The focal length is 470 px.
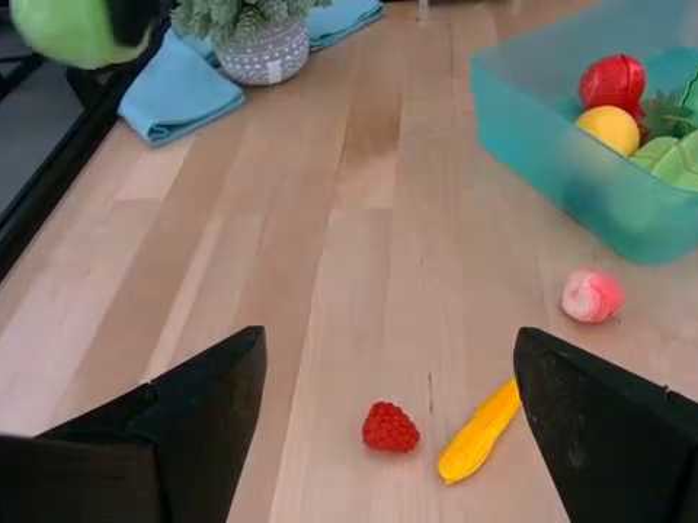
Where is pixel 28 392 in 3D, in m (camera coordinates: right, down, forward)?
(-0.190, 0.078, 0.276)

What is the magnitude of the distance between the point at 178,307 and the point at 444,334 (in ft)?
0.56

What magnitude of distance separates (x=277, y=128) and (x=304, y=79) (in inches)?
3.36

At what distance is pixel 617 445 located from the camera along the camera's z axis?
7.2 cm

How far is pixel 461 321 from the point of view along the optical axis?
271mm

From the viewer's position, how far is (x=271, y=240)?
0.34 m

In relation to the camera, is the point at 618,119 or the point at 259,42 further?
the point at 259,42

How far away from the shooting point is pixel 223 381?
76 millimetres

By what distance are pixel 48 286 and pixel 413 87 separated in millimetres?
345

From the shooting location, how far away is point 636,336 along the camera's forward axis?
0.821 feet

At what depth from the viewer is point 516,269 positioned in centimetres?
29.0

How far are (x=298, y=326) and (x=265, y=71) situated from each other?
0.929ft

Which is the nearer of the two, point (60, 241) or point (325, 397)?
point (325, 397)

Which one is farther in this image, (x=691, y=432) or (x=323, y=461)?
(x=323, y=461)

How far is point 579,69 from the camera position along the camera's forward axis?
384mm

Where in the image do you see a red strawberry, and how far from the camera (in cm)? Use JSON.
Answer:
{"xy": [388, 427], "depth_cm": 22.0}

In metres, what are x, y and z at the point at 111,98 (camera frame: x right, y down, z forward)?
(-0.243, -0.167, 0.481)

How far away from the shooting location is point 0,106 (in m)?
2.33
